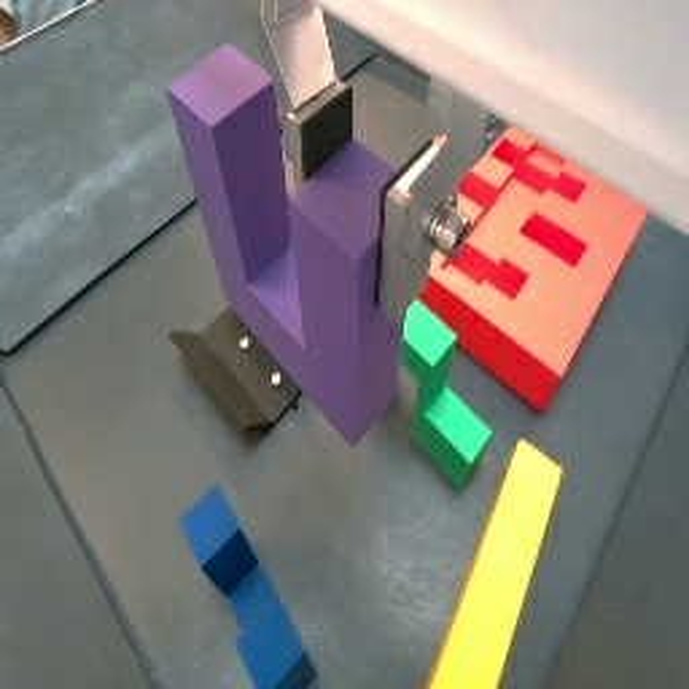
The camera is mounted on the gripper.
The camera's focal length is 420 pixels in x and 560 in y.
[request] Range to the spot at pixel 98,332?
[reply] Around 47 cm.
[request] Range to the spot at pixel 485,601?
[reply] Around 30 cm.
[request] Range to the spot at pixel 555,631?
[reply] Around 33 cm.
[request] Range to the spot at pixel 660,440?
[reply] Around 37 cm.
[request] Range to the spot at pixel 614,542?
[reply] Around 34 cm.
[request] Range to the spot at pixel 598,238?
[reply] Around 43 cm.
